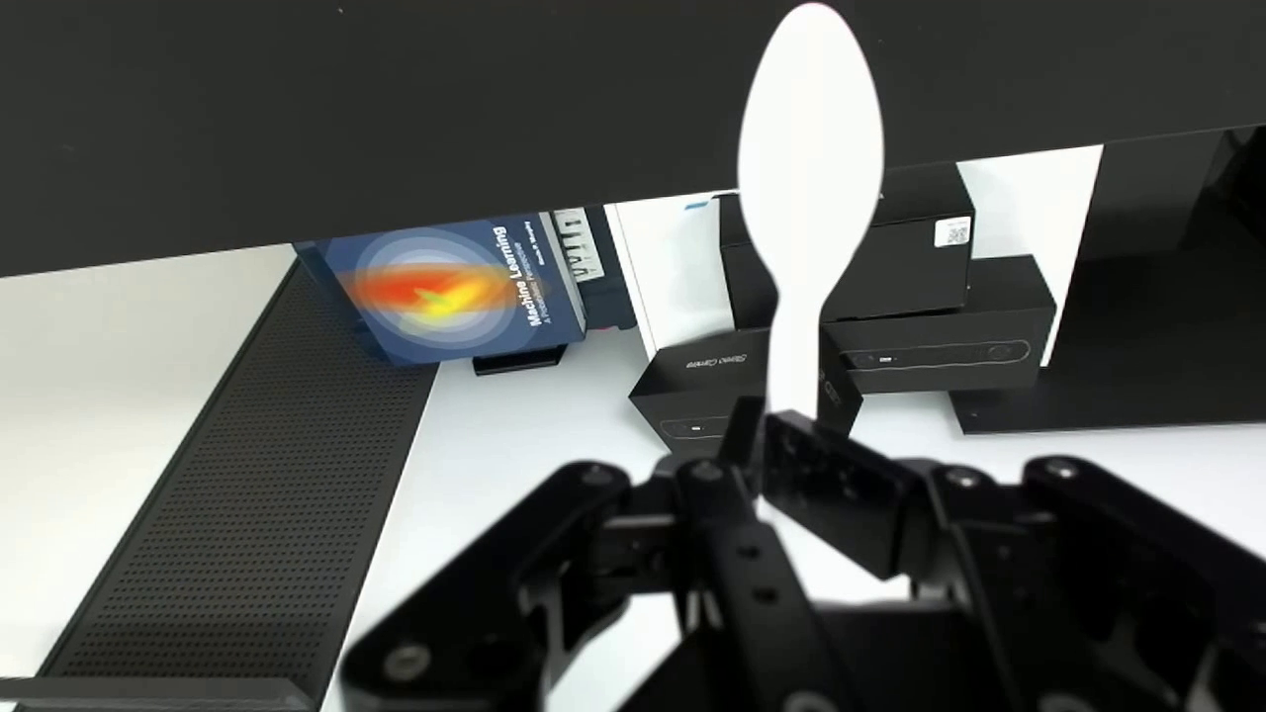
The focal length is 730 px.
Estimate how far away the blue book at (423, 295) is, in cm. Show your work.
Physical span ≈ 27.4 cm
Edges: (339, 306), (572, 276)
Apparent span = sqrt((572 - 339)^2 + (306 - 276)^2) = 235 px
Distance = focal length * physical span / apparent span = 730 * 27.4 / 235 = 85.1 cm
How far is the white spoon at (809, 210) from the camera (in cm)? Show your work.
Physical span ≈ 3.4 cm
Edges: (742, 210), (873, 210)
Apparent span = 873 - 742 = 131 px
Distance = focal length * physical span / apparent span = 730 * 3.4 / 131 = 18.9 cm
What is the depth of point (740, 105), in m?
0.38
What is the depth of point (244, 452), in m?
0.90
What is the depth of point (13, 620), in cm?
78.7
